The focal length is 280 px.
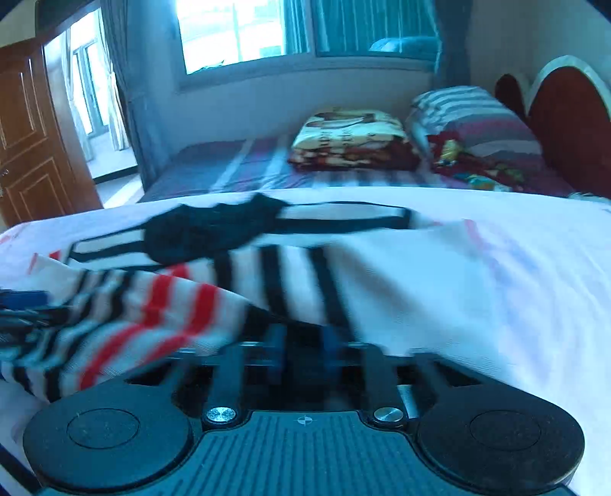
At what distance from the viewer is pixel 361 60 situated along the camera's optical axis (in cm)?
131.3

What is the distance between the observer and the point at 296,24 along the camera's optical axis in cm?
125.5

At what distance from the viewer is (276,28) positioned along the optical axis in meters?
1.309

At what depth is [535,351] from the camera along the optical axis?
0.446 ft

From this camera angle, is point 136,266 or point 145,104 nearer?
point 136,266

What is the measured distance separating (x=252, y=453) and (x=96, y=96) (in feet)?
14.314

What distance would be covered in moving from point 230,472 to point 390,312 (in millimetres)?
146

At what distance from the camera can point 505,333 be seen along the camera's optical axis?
0.500ft

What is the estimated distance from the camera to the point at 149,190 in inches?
44.98

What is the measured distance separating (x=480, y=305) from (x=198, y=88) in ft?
5.968

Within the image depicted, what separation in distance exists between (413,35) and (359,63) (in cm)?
60.5

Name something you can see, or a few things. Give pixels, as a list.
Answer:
- wooden door (34,133)
- window (248,30)

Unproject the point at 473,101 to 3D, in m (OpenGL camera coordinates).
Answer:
(0.769, 0.749, -0.978)

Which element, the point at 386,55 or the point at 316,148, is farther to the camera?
the point at 386,55

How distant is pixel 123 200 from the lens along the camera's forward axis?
7.840ft

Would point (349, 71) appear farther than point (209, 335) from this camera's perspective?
Yes

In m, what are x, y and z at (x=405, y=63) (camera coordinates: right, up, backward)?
(0.590, 1.189, -1.304)

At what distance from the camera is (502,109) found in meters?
0.892
